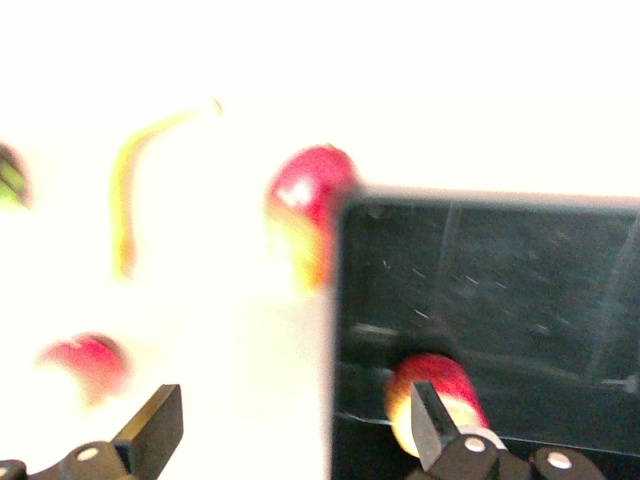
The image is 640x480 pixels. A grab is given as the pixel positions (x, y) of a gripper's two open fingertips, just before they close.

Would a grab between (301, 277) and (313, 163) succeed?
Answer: No

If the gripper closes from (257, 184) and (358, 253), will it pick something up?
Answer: Yes

